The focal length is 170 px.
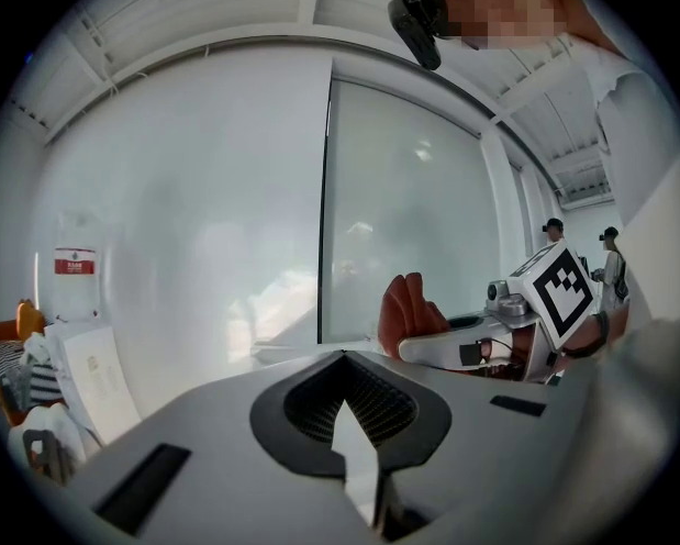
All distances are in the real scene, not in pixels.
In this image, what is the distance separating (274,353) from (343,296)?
0.398m

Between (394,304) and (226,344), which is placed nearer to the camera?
(394,304)

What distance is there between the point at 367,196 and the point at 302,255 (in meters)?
0.513

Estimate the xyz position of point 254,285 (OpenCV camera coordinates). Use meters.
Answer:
(-0.311, 0.046, 0.564)

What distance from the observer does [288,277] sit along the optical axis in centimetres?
59.3

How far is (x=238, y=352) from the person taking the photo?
1.767 feet

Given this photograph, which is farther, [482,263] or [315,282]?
[482,263]

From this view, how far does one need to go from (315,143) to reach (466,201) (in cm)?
117.6

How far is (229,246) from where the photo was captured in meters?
0.546

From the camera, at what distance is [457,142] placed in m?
1.107

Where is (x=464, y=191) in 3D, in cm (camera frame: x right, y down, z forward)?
(98.3, -64.2, 105.6)

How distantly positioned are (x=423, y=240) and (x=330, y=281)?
0.611 m

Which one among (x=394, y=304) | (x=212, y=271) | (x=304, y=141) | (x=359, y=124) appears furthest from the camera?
(x=359, y=124)

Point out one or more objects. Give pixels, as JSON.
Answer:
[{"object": "cloth", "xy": [411, 312]}]

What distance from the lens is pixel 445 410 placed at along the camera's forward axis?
0.144ft

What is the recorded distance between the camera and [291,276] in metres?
0.596

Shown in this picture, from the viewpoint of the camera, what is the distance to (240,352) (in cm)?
53.9

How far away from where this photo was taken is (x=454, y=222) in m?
0.999
